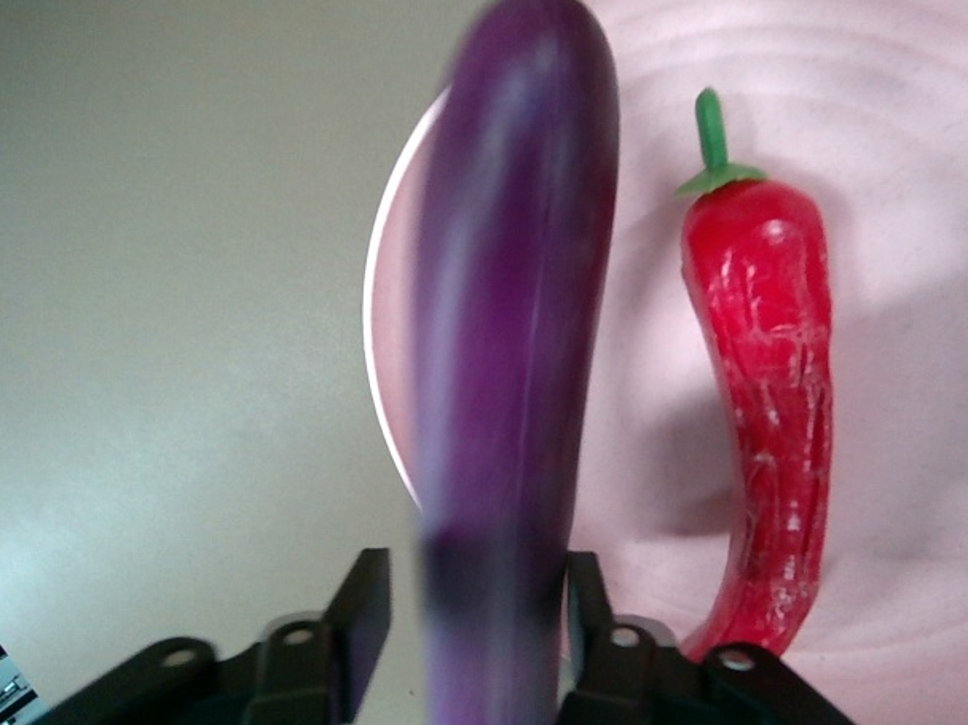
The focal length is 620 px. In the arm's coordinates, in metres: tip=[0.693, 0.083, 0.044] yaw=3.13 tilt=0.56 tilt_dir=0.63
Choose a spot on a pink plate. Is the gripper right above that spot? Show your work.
Pink plate: pixel (866, 75)
Where the gripper would land: (476, 582)
Gap right in the picture ~ 0.071 m
Gap up in the picture ~ 0.123 m
Picture right, in the arm's axes = (cos(yaw), sin(yaw)) = (cos(3.13), sin(3.13)) = (-1.000, 0.012)
Picture up, in the arm's axes = (-sin(yaw), cos(yaw)) = (-0.012, -1.000)
Move = gap right * picture right + gap up * picture up = 0.071 * (-1.000, 0.012) + 0.123 * (-0.012, -1.000) = (-0.072, -0.122) m
Goal = tip + move = (0.693, 0.083) + (-0.072, -0.122) = (0.621, -0.039) m
Length of the move = sqrt((-0.072)**2 + (-0.122)**2) = 0.142 m
Lined up (within 0.02 m)? 0.142 >= 0.02, so no
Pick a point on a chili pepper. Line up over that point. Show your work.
Chili pepper: pixel (753, 242)
Where the gripper would land: (476, 582)
Gap right in the picture ~ 0.056 m
Gap up in the picture ~ 0.093 m
Picture right, in the arm's axes = (cos(yaw), sin(yaw)) = (cos(3.13), sin(3.13)) = (-1.000, 0.012)
Picture up, in the arm's axes = (-sin(yaw), cos(yaw)) = (-0.012, -1.000)
Move = gap right * picture right + gap up * picture up = 0.056 * (-1.000, 0.012) + 0.093 * (-0.012, -1.000) = (-0.057, -0.092) m
Goal = tip + move = (0.693, 0.083) + (-0.057, -0.092) = (0.636, -0.009) m
Length of the move = sqrt((-0.057)**2 + (-0.092)**2) = 0.108 m
Lined up already (within 0.02 m)? 0.108 >= 0.02, so no
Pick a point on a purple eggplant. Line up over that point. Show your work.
Purple eggplant: pixel (519, 195)
Where the gripper would land: (476, 582)
Gap right in the picture ~ 0.017 m
Gap up in the picture ~ 0.103 m
Picture right, in the arm's axes = (cos(yaw), sin(yaw)) = (cos(3.13), sin(3.13)) = (-1.000, 0.012)
Picture up, in the arm's axes = (-sin(yaw), cos(yaw)) = (-0.012, -1.000)
Move = gap right * picture right + gap up * picture up = 0.017 * (-1.000, 0.012) + 0.103 * (-0.012, -1.000) = (-0.018, -0.103) m
Goal = tip + move = (0.693, 0.083) + (-0.018, -0.103) = (0.675, -0.020) m
Length of the move = sqrt((-0.018)**2 + (-0.103)**2) = 0.105 m
Lined up already (within 0.02 m)? 0.105 >= 0.02, so no
